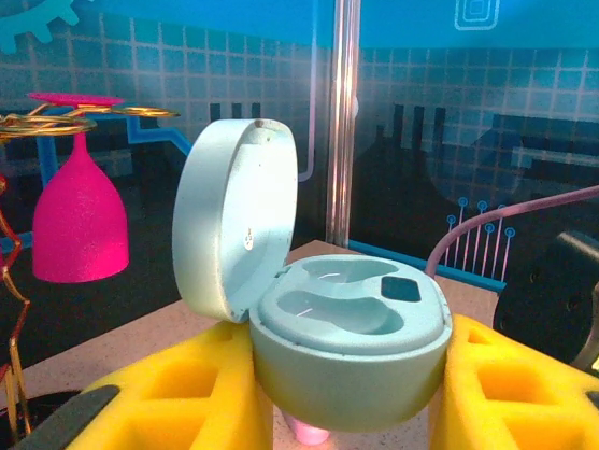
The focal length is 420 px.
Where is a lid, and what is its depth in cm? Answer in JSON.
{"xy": [234, 205], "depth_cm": 9.2}
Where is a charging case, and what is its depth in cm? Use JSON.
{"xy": [328, 369], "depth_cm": 6.5}
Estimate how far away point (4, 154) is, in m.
0.433
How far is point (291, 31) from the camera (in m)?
0.748
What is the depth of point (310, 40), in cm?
79.1
